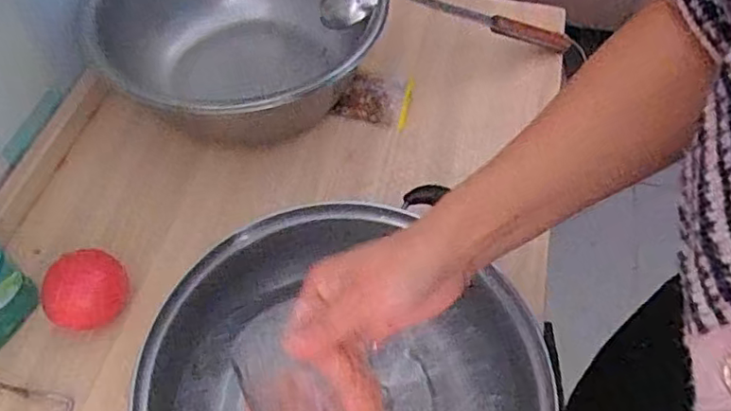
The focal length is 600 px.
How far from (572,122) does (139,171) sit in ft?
1.43

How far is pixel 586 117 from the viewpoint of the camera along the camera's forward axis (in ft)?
1.08

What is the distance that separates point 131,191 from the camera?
591 millimetres

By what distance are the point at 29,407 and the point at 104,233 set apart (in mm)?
173

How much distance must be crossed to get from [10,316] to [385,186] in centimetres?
35.0

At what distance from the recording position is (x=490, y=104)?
0.65 meters

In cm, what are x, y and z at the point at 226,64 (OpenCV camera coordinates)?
(-16.6, -16.8, 70.1)

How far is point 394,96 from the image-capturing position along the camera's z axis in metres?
0.63

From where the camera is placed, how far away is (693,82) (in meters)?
0.31

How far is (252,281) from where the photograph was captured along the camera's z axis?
1.516 ft

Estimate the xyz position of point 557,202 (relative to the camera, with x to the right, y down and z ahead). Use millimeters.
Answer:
(107, -2, 341)

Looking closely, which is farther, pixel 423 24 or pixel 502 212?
pixel 423 24

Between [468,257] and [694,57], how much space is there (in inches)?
6.13

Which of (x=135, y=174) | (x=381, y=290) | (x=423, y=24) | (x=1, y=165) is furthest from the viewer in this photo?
(x=423, y=24)

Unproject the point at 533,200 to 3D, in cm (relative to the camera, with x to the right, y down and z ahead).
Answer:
(9.2, -0.3, 33.4)

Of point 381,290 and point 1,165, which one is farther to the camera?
point 1,165

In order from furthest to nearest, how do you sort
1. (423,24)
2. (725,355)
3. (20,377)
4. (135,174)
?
1. (423,24)
2. (135,174)
3. (20,377)
4. (725,355)

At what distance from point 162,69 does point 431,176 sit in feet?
1.09

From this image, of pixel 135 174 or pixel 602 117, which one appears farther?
pixel 135 174

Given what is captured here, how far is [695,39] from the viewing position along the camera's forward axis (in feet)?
1.03

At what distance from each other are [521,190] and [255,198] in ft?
1.02

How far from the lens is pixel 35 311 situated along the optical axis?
485 mm

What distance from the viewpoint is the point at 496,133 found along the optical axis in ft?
2.09
